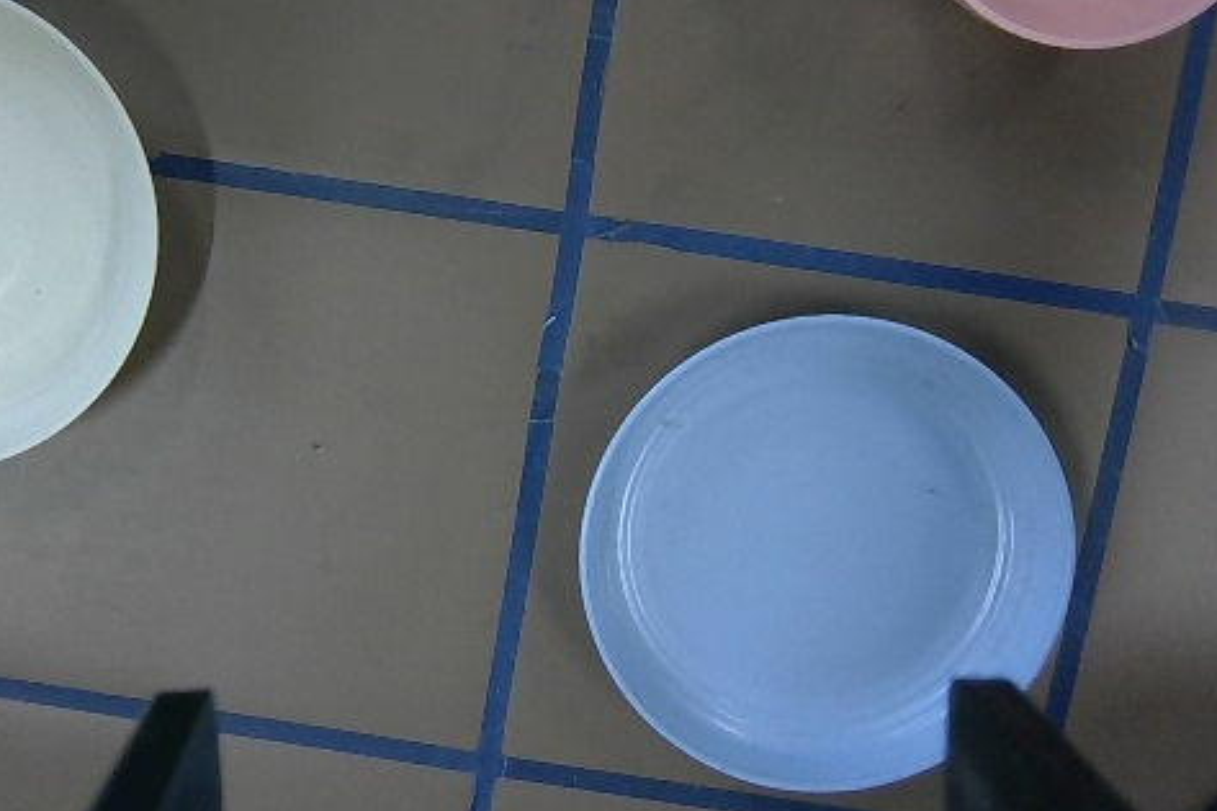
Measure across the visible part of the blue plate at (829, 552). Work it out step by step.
Actual size ≈ 20.3 cm
Opposite edges: (634, 710), (1015, 391)
Size in pixels = √((1015 - 634)² + (710 - 391)²) = 497 px
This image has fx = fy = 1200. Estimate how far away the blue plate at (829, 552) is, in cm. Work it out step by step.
Depth = focal length × actual size / size in pixels = 1200 × 20.3 / 497 = 49.0 cm
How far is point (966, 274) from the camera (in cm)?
49.8
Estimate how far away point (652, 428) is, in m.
0.500
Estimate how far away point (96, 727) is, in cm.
53.4
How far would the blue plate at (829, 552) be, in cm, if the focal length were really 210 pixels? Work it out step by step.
Depth = focal length × actual size / size in pixels = 210 × 20.3 / 497 = 8.6 cm
